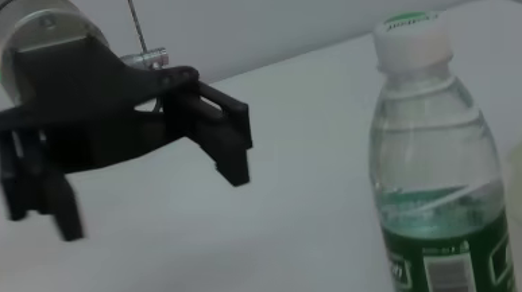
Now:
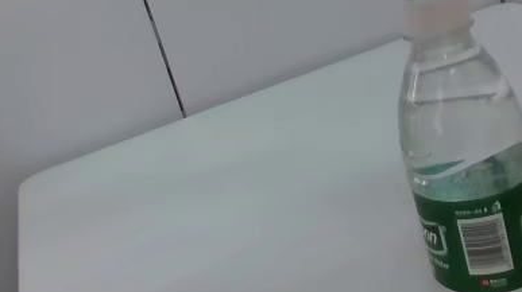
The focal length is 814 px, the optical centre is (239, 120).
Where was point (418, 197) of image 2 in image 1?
[385, 230]
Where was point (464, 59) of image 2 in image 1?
[438, 90]
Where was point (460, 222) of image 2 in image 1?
[427, 260]
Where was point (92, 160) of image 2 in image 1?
hidden
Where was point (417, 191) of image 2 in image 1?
[384, 224]
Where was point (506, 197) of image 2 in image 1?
[475, 237]
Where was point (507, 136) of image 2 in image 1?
[478, 173]
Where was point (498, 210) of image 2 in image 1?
[466, 250]
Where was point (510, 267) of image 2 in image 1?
out of view
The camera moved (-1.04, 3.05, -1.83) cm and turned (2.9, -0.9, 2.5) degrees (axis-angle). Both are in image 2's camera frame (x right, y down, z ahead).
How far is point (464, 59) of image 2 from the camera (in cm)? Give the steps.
Same point in image 1: (438, 90)
Lens distortion: small
Corrected for the turn = (438, 90) rotated by (-2.9, 0.9, -2.5) degrees = (451, 122)
Disparity in y = 122 - 59 = 63 px
Pixels from centre = 122 - 120 = 2 px
Depth = (focal length * move down - pixels from centre * move ahead) / disparity = (814 * 3.05 - 2 * (-1.83)) / 63 = (2482.7 - (-3.66)) / 63 = 2486.36 / 63 = 39.5 cm
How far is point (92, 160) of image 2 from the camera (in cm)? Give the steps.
Same point in image 1: hidden, so can't triangulate
Depth: about 86.9 cm
